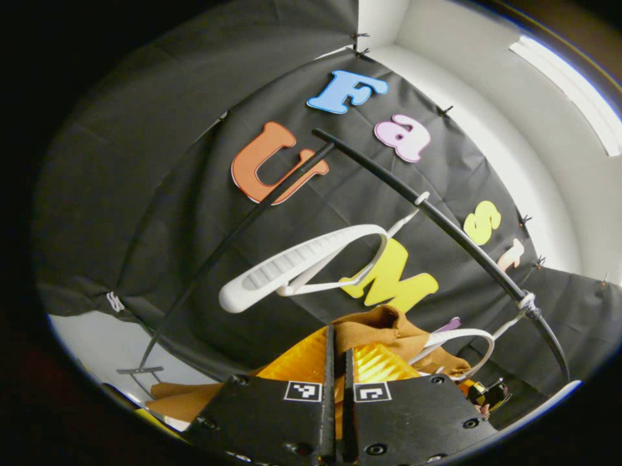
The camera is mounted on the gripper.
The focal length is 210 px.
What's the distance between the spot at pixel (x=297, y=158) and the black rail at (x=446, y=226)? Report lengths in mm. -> 554
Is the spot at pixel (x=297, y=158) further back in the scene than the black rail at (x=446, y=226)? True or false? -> True.
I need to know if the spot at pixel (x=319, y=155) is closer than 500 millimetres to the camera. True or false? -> True.
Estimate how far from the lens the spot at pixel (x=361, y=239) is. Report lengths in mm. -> 628
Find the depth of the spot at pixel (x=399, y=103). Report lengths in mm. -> 645
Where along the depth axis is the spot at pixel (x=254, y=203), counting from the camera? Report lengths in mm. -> 632
